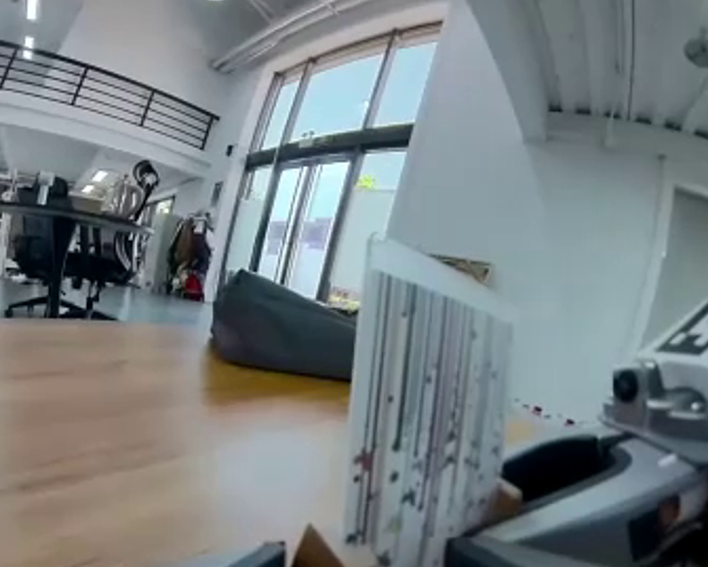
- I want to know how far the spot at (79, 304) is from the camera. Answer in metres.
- Approx. 2.2 m.
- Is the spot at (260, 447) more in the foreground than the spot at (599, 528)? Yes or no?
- No.
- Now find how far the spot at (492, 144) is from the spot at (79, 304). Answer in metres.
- Approx. 3.7 m.
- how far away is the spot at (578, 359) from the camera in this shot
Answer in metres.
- Approx. 2.0 m.
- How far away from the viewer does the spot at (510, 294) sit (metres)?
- Approx. 2.5 m.
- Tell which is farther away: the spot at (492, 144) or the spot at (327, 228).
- The spot at (327, 228).
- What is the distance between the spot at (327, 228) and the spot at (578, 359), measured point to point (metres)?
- Approx. 3.1 m.
